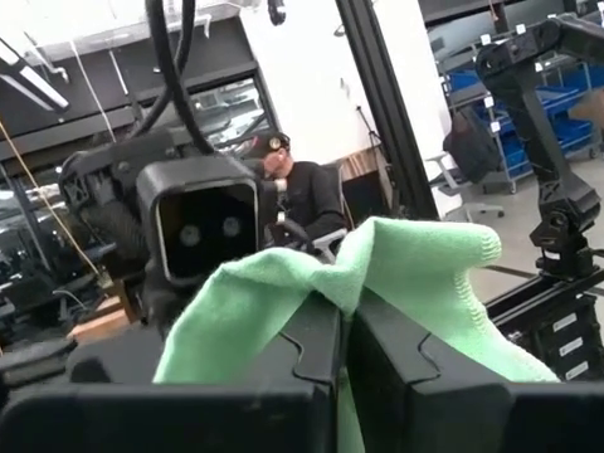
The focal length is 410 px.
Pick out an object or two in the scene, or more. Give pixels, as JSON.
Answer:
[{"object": "person", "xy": [305, 194]}]

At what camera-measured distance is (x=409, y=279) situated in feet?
0.336

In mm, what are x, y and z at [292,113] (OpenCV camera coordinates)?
(-102, -1221, 4435)

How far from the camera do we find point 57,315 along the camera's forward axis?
12.940 ft

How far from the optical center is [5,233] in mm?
3888

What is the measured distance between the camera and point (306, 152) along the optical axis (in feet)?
14.726

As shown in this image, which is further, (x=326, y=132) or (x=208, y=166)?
(x=326, y=132)

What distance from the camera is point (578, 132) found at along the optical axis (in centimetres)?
445.6

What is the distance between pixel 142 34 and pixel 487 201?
3.793 meters

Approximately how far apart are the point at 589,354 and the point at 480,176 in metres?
3.350

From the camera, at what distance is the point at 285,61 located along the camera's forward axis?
172.20 inches

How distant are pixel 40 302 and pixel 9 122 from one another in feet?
5.647

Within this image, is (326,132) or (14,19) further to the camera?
(326,132)

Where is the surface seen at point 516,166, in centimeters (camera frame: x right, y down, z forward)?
(203.5, -56.7, 382.5)

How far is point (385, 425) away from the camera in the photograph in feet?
0.223

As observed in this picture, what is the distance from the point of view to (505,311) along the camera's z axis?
0.638 metres

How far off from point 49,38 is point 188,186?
14.506ft

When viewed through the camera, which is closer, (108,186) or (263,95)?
(108,186)
